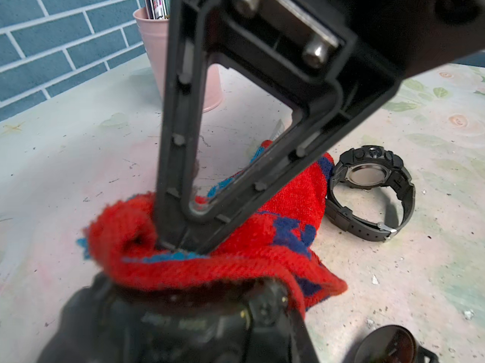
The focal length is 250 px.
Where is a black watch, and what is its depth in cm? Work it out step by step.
Position in the image: (369, 167)
Edges: (354, 233), (391, 151)
Apparent size = √((391 − 354)² + (233 − 151)²) = 90 px
Real size ≈ 7.4 cm
Depth = focal length × real size / apparent size = 250 × 7.4 / 90 = 20.6 cm
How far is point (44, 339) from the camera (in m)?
0.165
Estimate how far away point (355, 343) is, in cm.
16.3
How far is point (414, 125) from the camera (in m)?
0.337
